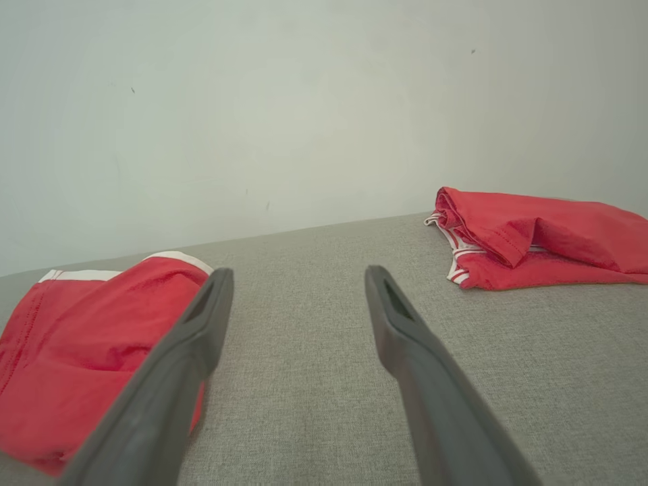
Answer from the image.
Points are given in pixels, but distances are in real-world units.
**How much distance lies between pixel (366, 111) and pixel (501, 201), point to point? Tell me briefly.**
Around 30.8 centimetres, point to point.

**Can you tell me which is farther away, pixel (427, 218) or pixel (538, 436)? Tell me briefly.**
Pixel (427, 218) is deeper.

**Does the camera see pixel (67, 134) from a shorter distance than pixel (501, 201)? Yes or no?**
no

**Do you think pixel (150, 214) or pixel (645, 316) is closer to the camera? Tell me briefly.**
pixel (645, 316)

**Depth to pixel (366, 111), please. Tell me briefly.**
Pixel (366, 111) sits about 59.6 centimetres away.

